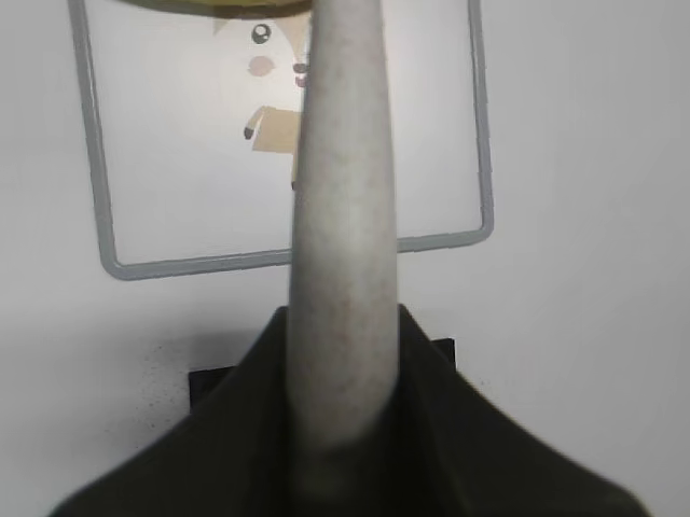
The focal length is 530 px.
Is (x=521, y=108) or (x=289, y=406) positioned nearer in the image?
(x=289, y=406)

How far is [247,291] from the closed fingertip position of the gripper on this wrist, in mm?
183

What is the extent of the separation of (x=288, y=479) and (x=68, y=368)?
0.240 meters

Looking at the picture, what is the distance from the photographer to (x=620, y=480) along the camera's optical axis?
349mm

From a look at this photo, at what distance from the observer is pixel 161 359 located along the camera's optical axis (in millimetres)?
291

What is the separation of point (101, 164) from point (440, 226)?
0.185 m

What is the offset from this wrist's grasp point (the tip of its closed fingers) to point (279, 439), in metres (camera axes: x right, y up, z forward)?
(-0.009, -0.006, -0.039)

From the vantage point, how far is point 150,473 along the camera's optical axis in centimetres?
6.3

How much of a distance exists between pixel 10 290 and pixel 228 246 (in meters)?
0.112

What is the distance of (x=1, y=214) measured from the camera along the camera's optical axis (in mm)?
270

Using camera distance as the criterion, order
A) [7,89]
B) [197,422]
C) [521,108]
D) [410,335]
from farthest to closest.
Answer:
1. [521,108]
2. [7,89]
3. [410,335]
4. [197,422]

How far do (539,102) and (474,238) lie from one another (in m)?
0.089

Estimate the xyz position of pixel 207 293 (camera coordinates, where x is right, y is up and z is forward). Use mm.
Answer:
(-77, -30, 292)

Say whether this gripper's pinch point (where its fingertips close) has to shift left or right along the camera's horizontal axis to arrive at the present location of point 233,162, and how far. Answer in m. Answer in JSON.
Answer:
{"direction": "left", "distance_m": 0.060}

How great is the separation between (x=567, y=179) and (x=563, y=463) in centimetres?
28.5

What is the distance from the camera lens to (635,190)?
329 mm

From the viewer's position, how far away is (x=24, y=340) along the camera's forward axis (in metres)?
0.278

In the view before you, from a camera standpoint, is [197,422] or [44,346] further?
[44,346]

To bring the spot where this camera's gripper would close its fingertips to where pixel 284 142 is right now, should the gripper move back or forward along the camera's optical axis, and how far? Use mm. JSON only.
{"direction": "forward", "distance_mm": 165}

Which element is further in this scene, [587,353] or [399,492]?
[587,353]

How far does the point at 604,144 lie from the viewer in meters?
0.323

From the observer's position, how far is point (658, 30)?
1.060ft

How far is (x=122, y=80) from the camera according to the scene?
0.889 feet

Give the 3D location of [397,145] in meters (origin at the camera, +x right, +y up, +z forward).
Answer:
(0.028, 0.052, 0.297)

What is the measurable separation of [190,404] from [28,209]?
13.3 centimetres

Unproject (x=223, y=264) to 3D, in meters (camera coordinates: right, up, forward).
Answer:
(-0.067, -0.014, 0.287)

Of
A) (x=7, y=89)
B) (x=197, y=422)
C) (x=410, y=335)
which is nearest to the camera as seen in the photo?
(x=197, y=422)
